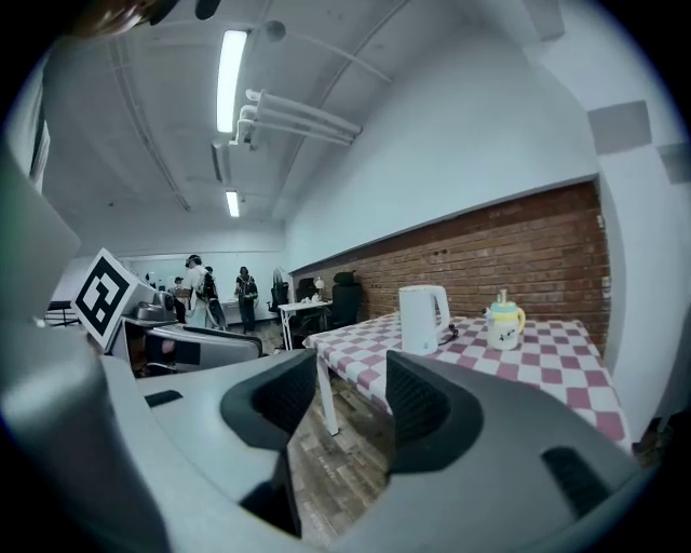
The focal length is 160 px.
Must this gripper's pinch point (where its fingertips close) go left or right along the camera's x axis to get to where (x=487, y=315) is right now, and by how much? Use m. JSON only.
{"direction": "right", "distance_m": 0.506}

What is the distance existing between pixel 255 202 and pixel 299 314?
3.139 m

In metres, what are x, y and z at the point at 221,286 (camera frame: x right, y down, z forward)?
(-3.411, 0.322, 3.839)

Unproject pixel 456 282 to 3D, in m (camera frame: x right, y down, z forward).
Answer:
(0.773, 0.052, 1.019)

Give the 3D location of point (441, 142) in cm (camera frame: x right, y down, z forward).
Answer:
(66.1, -92.7, 85.1)

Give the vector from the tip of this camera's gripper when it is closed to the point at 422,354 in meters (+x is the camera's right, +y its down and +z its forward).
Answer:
(0.288, 0.240, 0.425)

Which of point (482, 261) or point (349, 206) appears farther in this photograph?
point (349, 206)

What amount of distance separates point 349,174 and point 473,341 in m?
2.012

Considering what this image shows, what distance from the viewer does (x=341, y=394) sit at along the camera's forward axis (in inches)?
52.35

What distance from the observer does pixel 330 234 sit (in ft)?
7.407

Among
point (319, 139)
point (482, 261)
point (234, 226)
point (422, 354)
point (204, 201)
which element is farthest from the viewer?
point (234, 226)

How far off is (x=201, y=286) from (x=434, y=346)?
3.112 m

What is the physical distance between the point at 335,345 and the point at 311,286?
75.27 inches

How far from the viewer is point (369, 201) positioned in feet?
5.029

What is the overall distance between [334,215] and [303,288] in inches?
48.64

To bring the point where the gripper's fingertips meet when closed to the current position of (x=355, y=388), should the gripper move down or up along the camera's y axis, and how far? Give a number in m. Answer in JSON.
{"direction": "down", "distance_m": 0.333}

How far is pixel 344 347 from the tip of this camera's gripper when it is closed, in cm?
66.7

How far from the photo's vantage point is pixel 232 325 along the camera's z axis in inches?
151.87

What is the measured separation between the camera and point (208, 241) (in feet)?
12.062

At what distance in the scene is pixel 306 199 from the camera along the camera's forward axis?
9.982 feet

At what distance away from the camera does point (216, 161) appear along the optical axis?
5.267ft

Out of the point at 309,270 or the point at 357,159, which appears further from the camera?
the point at 309,270

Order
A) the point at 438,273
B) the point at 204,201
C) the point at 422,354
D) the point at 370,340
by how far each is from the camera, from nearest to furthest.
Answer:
the point at 422,354
the point at 370,340
the point at 438,273
the point at 204,201

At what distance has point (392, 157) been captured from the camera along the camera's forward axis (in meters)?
1.230

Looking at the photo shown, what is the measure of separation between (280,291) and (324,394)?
9.562 feet

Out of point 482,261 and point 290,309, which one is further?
point 290,309

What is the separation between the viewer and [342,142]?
1671mm
